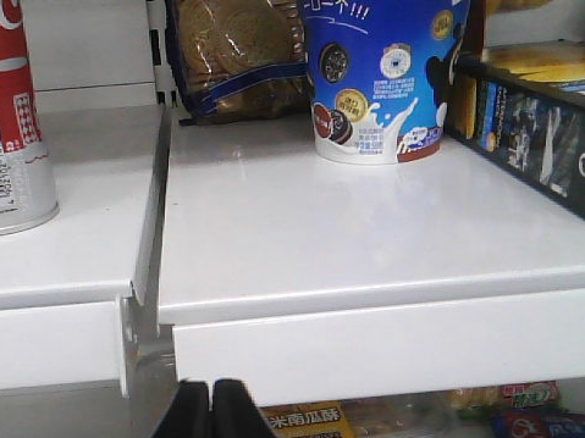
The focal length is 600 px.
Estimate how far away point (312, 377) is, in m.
0.194
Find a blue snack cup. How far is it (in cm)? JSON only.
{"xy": [386, 78], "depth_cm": 29.3}
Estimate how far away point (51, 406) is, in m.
0.641
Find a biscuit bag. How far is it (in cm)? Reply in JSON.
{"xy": [233, 49], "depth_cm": 41.1}
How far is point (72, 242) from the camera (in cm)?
25.7
